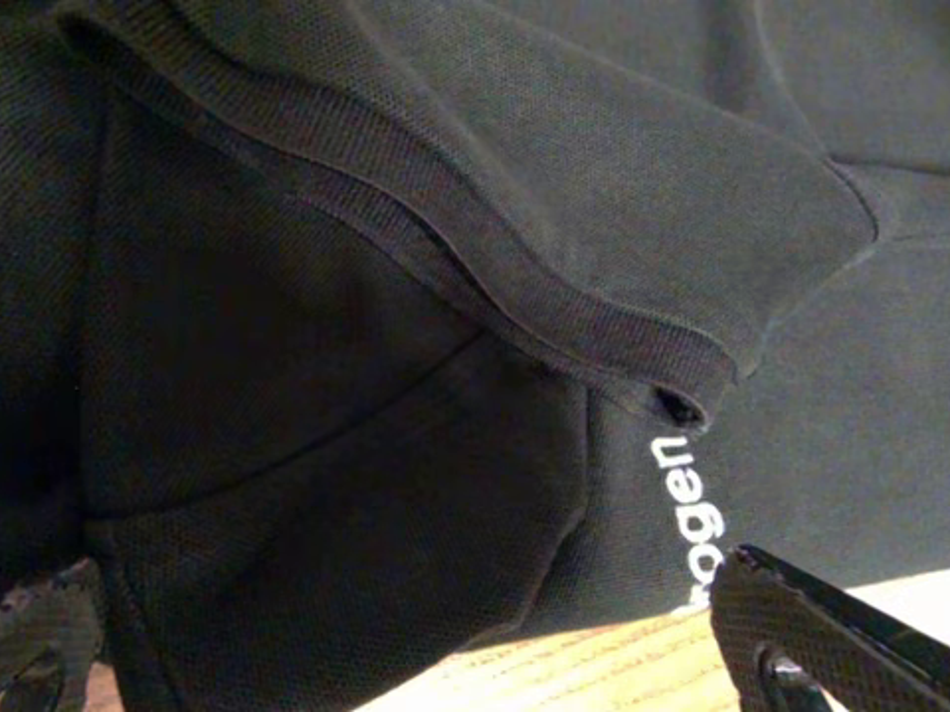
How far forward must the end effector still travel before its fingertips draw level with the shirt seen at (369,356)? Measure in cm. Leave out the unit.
3.5
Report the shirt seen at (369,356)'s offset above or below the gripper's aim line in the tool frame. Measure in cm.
2.0 up
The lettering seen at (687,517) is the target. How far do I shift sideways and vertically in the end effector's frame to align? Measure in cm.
6.2 to the right, 2.2 down
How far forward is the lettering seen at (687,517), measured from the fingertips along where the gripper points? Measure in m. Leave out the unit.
0.041
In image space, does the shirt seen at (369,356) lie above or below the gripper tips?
above
